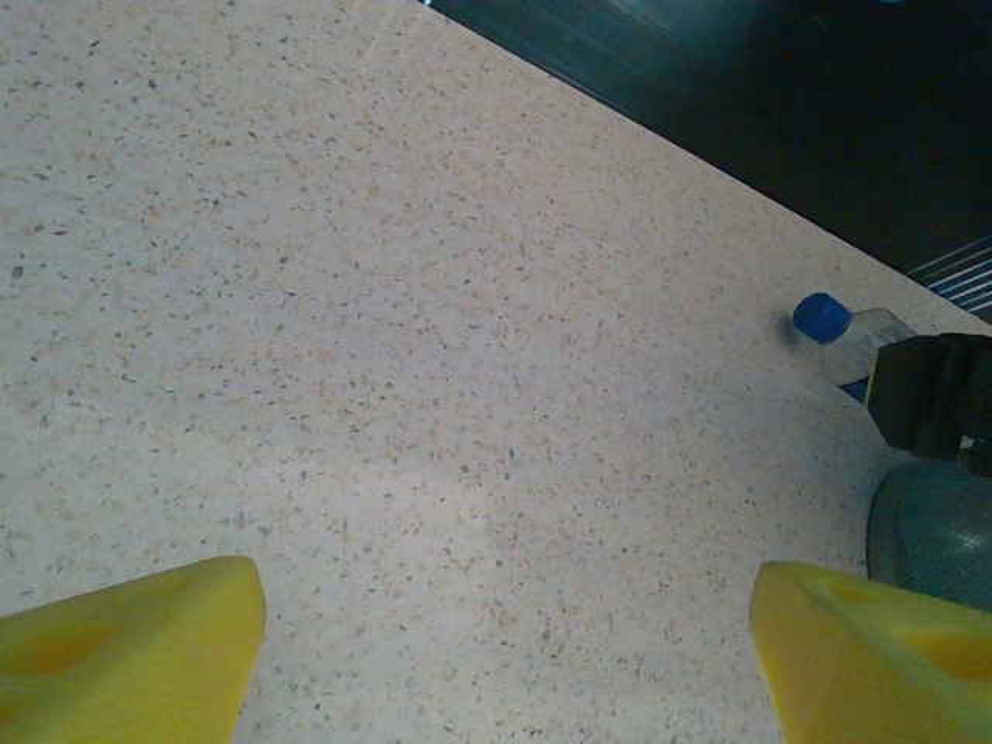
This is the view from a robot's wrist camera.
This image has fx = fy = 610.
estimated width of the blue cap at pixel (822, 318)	3 centimetres.
